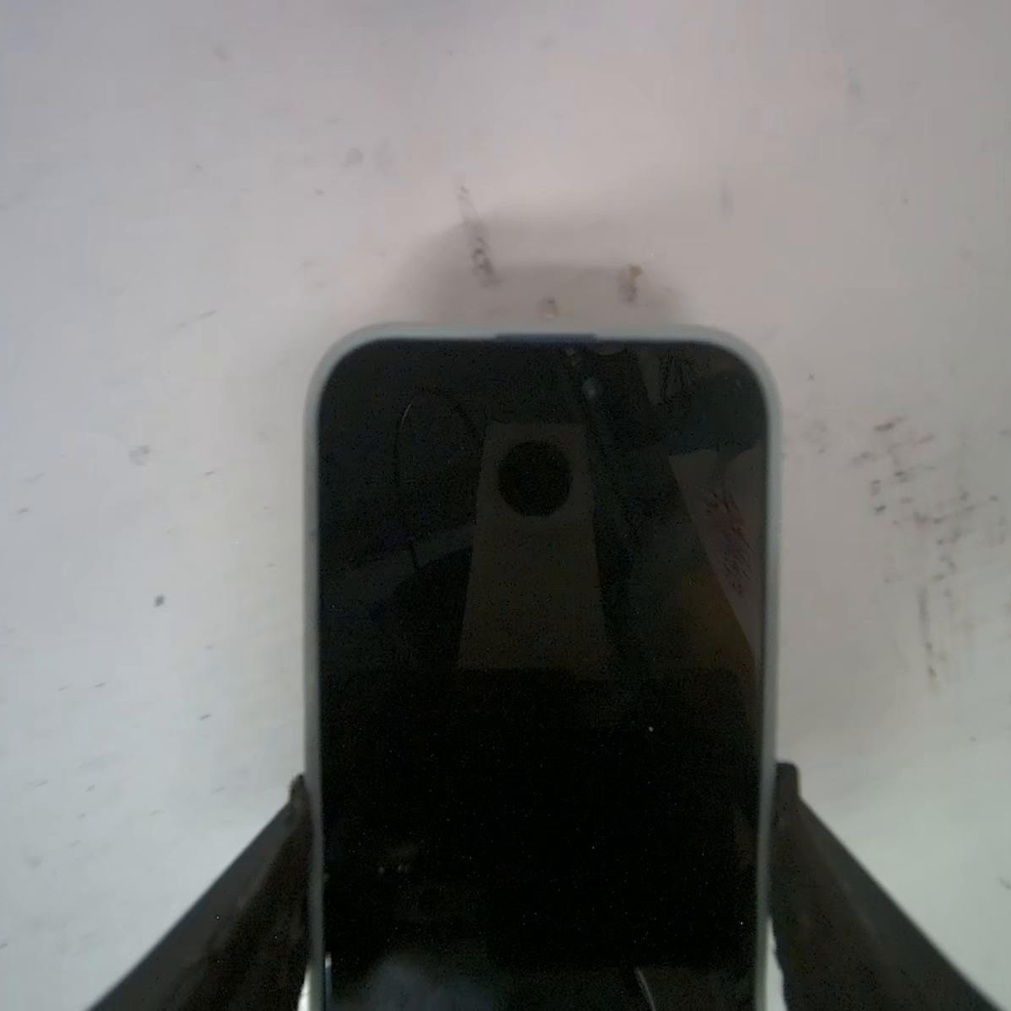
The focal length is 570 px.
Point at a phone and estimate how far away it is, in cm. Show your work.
Location: (539, 569)
Edges: (311, 667), (771, 670)
Apparent span = √((771 − 311)² + (670 − 667)²) = 460 px
Actual span ≈ 7.1 cm
Depth = focal length × actual span / apparent span = 570 × 7.1 / 460 = 8.8 cm
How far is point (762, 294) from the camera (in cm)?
11.9
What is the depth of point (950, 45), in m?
0.119
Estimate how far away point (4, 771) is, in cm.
12.2
